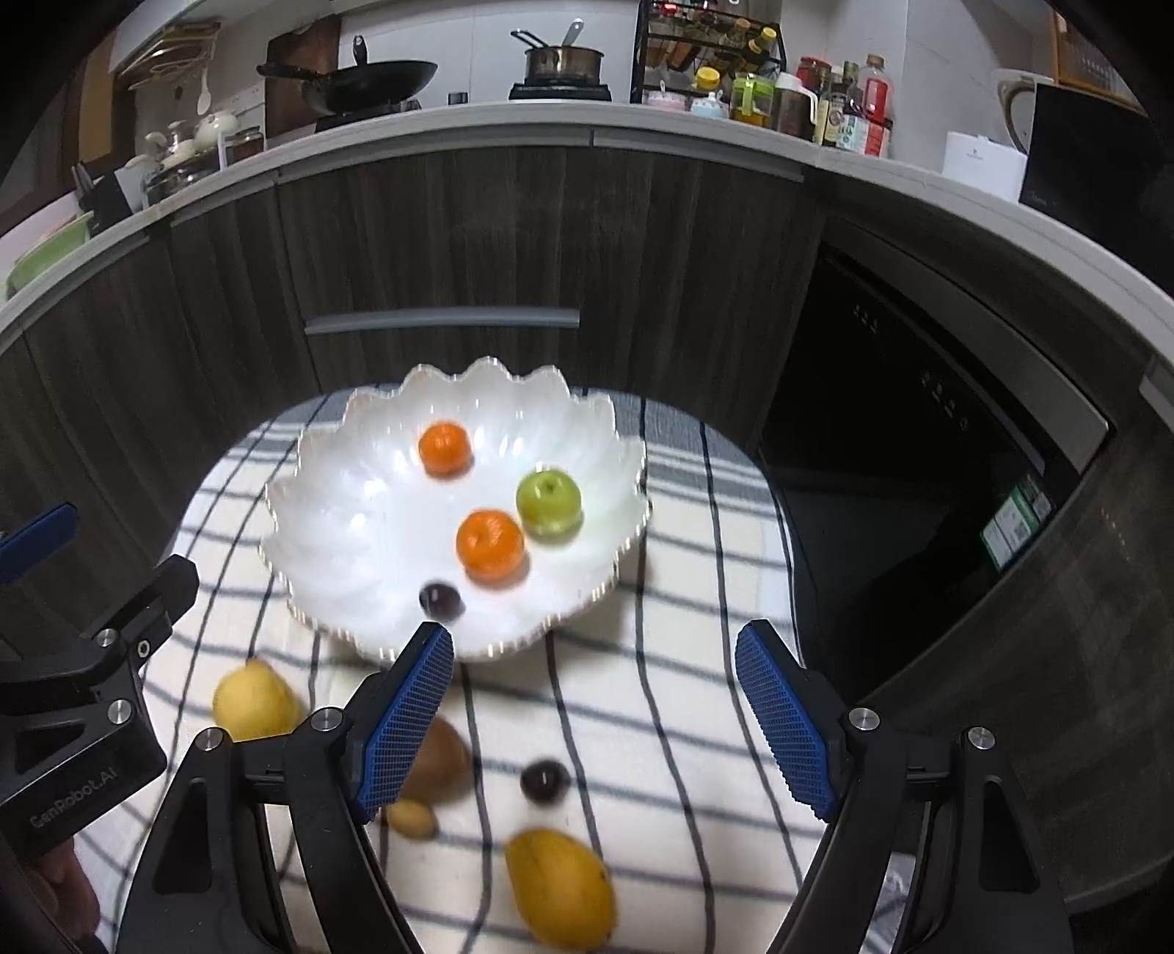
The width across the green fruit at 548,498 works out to 47 millimetres.
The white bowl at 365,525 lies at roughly 339 millimetres from the camera.
